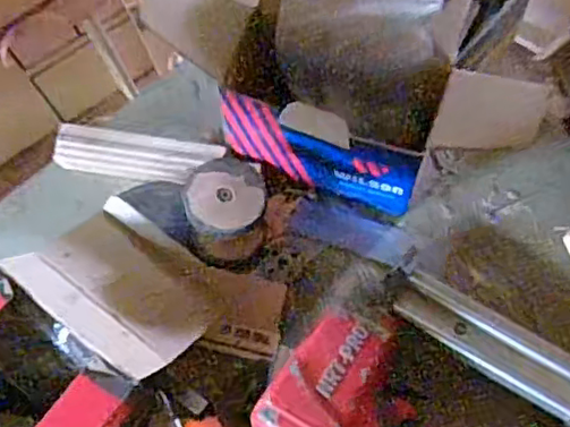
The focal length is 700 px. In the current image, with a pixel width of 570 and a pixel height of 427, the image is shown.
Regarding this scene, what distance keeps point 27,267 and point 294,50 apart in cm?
21.1

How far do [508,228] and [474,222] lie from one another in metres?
0.025

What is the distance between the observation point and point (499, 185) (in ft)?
1.648

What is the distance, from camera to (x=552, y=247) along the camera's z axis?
491 millimetres

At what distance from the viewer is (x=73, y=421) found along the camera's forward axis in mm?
378

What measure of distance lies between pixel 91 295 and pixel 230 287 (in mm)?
93

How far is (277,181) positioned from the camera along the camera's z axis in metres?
0.513

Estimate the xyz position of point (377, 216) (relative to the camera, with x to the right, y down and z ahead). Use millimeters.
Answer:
(68, 3, 507)

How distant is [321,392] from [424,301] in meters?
0.099

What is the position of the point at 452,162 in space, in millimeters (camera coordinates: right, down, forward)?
(122, -36, 505)

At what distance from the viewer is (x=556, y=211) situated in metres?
0.495

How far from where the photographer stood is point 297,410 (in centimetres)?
38.8

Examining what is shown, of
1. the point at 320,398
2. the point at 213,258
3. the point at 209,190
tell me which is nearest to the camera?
the point at 320,398

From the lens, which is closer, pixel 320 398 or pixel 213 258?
pixel 320 398

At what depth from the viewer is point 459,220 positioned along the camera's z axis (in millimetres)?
498

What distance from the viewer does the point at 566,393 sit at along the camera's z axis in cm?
42.2

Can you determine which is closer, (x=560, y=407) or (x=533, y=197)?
(x=560, y=407)

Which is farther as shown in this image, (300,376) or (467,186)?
(467,186)

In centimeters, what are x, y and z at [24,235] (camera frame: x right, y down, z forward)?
(-18.6, 1.7, 51.6)

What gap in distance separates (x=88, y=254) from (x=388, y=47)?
0.230m

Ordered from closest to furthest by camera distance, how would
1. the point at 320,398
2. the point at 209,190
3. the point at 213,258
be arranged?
the point at 320,398 → the point at 209,190 → the point at 213,258

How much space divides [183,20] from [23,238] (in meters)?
0.195

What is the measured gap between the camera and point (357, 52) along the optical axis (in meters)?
0.446
